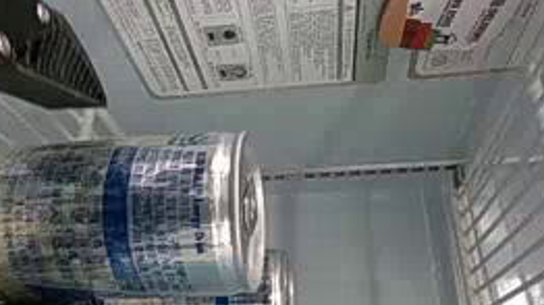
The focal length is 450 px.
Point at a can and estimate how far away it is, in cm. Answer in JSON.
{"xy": [82, 220], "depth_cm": 12.6}
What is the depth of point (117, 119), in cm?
35.2
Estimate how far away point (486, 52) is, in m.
0.274
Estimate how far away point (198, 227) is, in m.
0.122
